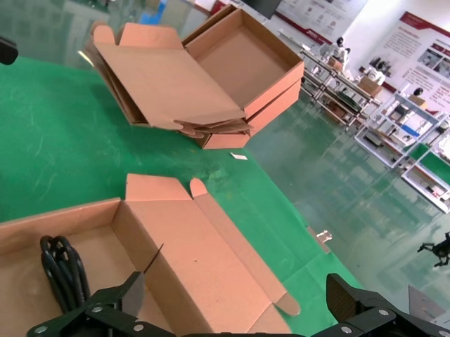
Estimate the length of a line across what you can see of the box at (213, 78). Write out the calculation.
True size ≈ 41.4 cm
Opposite edges: (112, 92), (303, 66)
Apparent size = √((303 − 112)² + (92 − 66)²) = 193 px
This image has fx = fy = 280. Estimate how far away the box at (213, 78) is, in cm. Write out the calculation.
Distance = focal length × true size ÷ apparent size = 280 × 41.4 ÷ 193 = 60.1 cm
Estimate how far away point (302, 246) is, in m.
0.609
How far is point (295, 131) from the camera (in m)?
3.783
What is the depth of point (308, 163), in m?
3.170
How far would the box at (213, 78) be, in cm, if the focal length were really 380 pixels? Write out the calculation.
Distance = focal length × true size ÷ apparent size = 380 × 41.4 ÷ 193 = 81.5 cm
